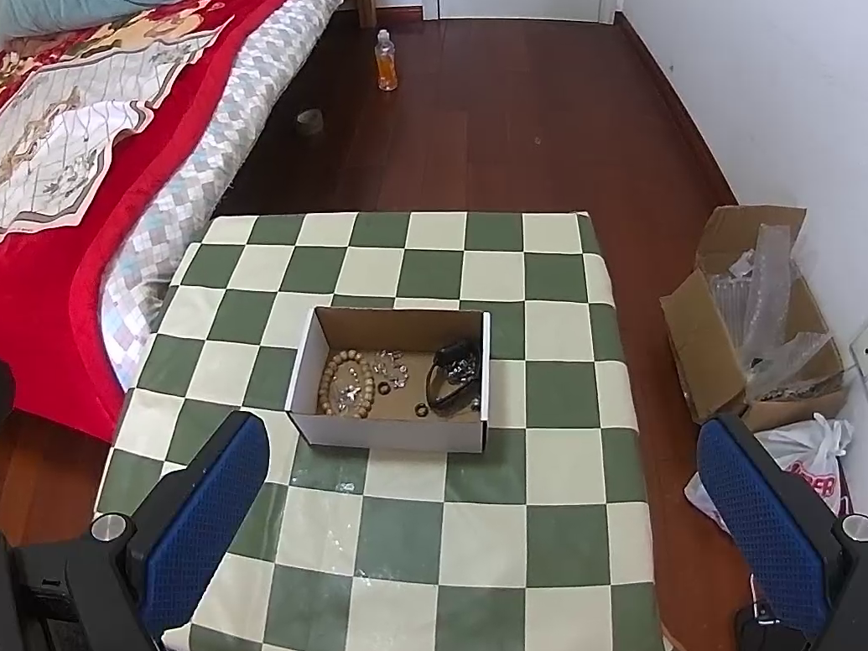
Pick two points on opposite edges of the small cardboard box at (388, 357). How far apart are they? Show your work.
True size ~ 13.8 cm
Opposite edges: (386, 447), (390, 308)
Size in the image = sqrt((390 - 386)**2 + (447 - 308)**2) = 139 px
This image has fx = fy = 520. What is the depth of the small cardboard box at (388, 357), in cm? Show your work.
Distance from the camera = focal length * true size / size in the image = 520 * 13.8 / 139 = 51.6 cm
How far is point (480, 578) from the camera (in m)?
0.39
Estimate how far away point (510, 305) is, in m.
0.60
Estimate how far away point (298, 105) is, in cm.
176.5
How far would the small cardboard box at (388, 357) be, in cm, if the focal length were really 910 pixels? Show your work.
Distance from the camera = focal length * true size / size in the image = 910 * 13.8 / 139 = 90.3 cm
